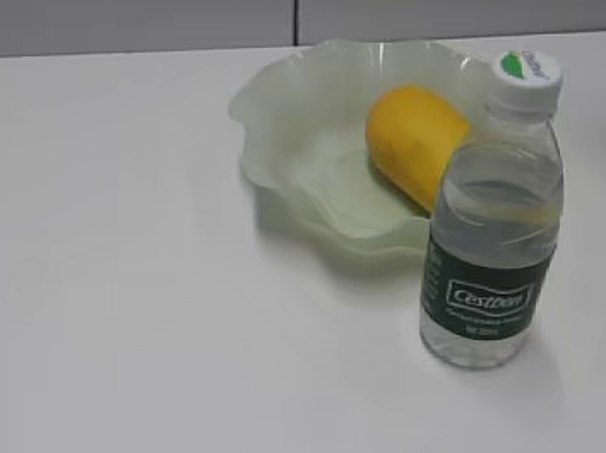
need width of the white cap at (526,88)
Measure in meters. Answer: Approximately 0.028 meters
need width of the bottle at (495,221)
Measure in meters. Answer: Approximately 0.058 meters
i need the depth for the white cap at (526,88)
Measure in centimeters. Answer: Approximately 35.2 centimeters
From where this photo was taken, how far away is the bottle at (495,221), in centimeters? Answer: Approximately 39.4 centimeters
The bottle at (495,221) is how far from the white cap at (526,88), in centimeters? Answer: Approximately 6.5 centimeters
